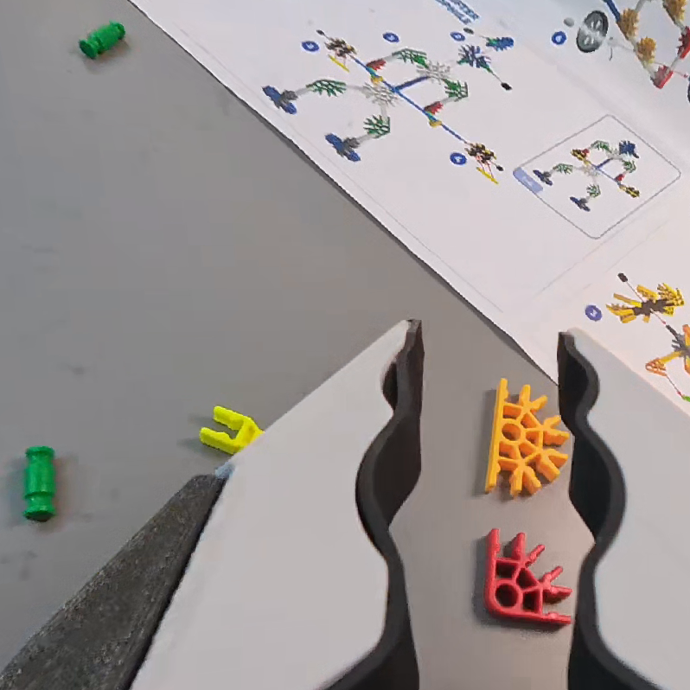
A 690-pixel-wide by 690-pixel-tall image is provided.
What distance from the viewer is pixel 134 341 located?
21.4cm

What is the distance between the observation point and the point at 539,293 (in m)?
0.245

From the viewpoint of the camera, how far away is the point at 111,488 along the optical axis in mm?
189

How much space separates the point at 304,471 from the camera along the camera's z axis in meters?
0.098

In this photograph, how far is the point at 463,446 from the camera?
206 mm

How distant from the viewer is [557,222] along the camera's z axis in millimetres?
267

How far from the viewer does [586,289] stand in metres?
0.249

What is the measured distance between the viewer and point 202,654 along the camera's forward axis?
0.241ft

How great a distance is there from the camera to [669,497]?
0.273 feet
